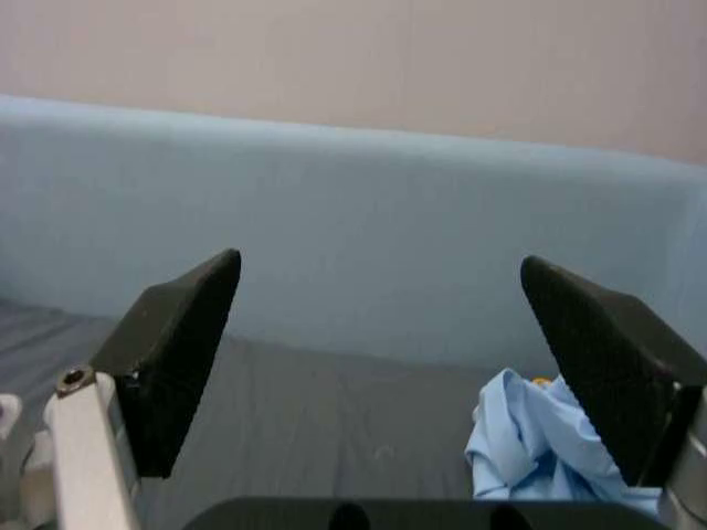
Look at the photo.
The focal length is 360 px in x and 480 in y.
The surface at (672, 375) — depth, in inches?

Depth: 2.9in.

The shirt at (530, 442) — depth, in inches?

Depth: 17.2in.

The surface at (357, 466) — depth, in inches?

Depth: 18.5in.

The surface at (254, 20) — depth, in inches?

Depth: 30.8in.

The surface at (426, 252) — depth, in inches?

Depth: 27.9in.

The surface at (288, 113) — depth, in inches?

Depth: 32.3in.

